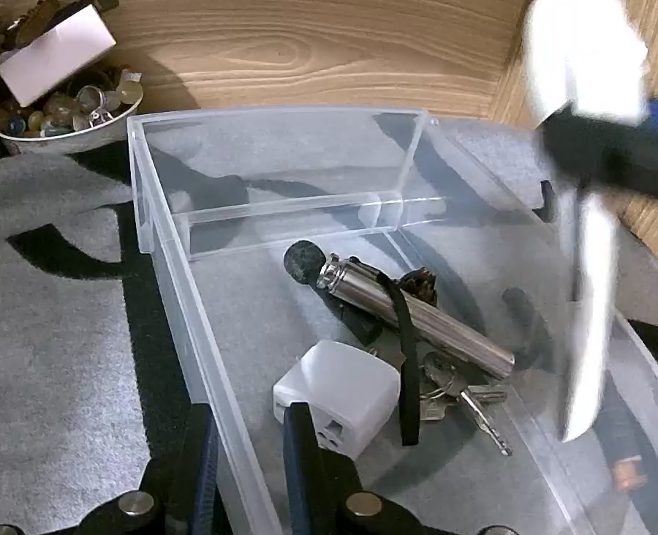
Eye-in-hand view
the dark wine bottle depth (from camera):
not visible
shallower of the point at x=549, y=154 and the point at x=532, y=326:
the point at x=549, y=154
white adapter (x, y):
x=338, y=392
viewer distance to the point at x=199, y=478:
8.0 centimeters
